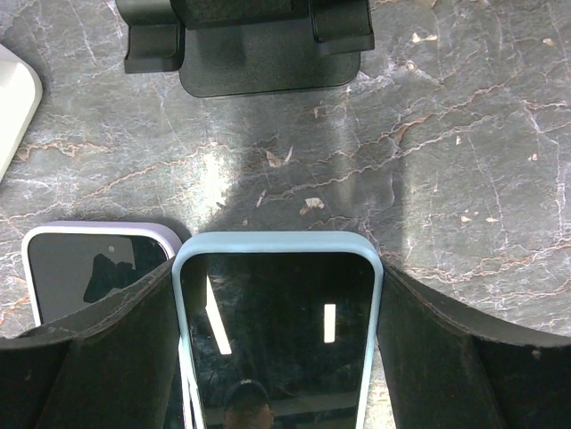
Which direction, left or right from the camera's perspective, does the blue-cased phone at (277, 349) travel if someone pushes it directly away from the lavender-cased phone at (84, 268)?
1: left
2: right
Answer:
2
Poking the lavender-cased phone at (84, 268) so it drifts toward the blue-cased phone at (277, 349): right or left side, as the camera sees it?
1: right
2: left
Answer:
2
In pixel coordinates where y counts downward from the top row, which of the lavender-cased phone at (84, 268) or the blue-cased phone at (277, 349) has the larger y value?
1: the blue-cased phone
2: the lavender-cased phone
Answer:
1
